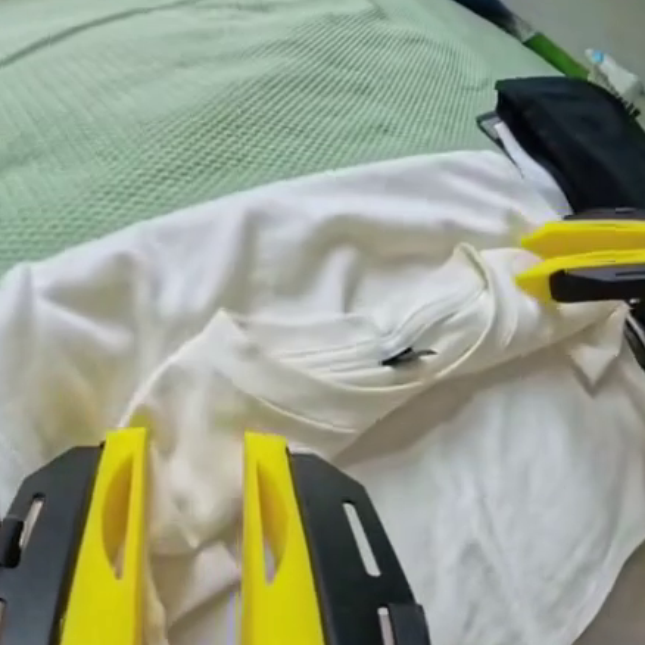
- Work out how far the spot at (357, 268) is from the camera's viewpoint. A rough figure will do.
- 28 centimetres.
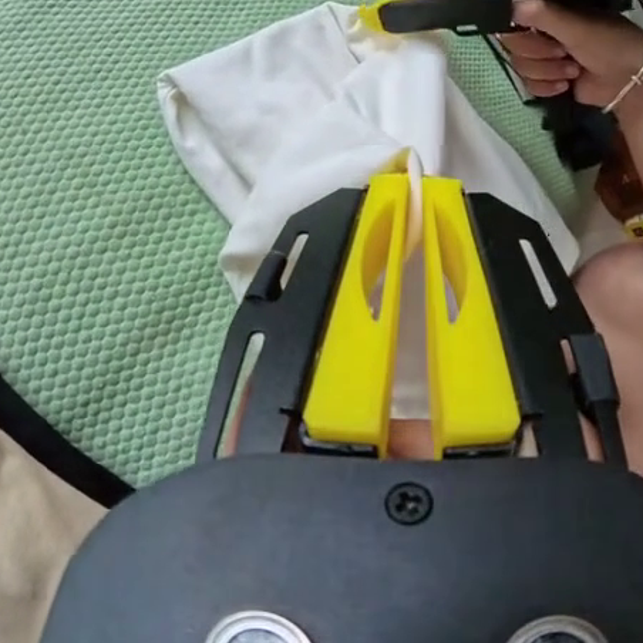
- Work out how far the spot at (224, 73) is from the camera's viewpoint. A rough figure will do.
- 24 centimetres.
